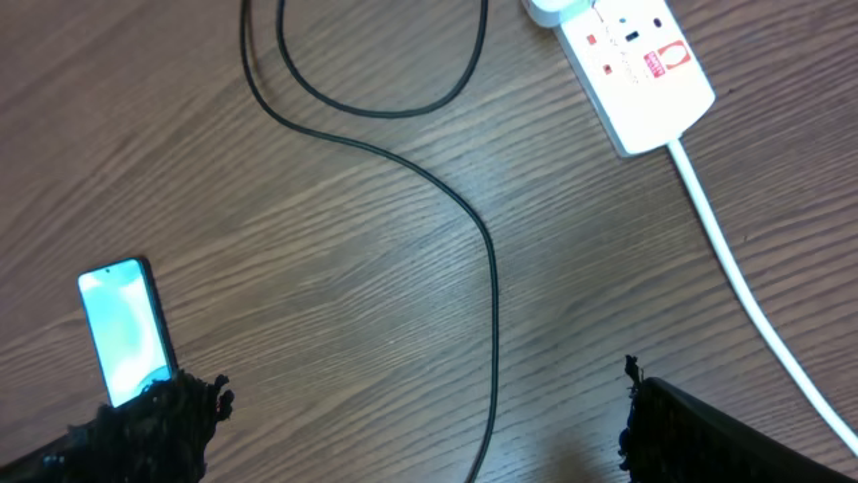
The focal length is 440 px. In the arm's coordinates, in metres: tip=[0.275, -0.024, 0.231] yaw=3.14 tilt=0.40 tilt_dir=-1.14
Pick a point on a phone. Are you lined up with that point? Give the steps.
Phone: at (117, 287)
Spot straight below the gripper: (483, 265)
Gap right in the image ≈ -0.328 m
Gap up in the image ≈ -0.030 m
Image right, in the arm's axes = (cos(yaw), sin(yaw)) = (cos(3.14), sin(3.14)) = (-1.000, 0.002)
Image up, in the arm's axes = (-sin(yaw), cos(yaw)) = (-0.002, -1.000)
Move = gap right × image right + gap up × image up = -0.328 × (-1.000, 0.002) + (-0.030) × (-0.002, -1.000) = (0.328, 0.029) m
Goal = tip + move = (0.275, -0.024) + (0.328, 0.029) = (0.603, 0.005) m
Length of the move = √(0.328² + 0.029²) = 0.329 m
Lined up (within 0.02 m)? 0.329 ≥ 0.02, so no
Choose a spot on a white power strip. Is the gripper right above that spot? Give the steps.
White power strip: at (633, 61)
Spot straight below the gripper: (483, 265)
Gap right in the image ≈ 0.097 m
Gap up in the image ≈ 0.139 m
Image right, in the arm's axes = (cos(yaw), sin(yaw)) = (cos(3.14), sin(3.14)) = (-1.000, 0.002)
Image up, in the arm's axes = (-sin(yaw), cos(yaw)) = (-0.002, -1.000)
Move = gap right × image right + gap up × image up = 0.097 × (-1.000, 0.002) + 0.139 × (-0.002, -1.000) = (-0.097, -0.139) m
Goal = tip + move = (0.275, -0.024) + (-0.097, -0.139) = (0.178, -0.163) m
Length of the move = √((-0.097)² + (-0.139)²) = 0.169 m
Lined up (within 0.02 m)? 0.169 ≥ 0.02, so no
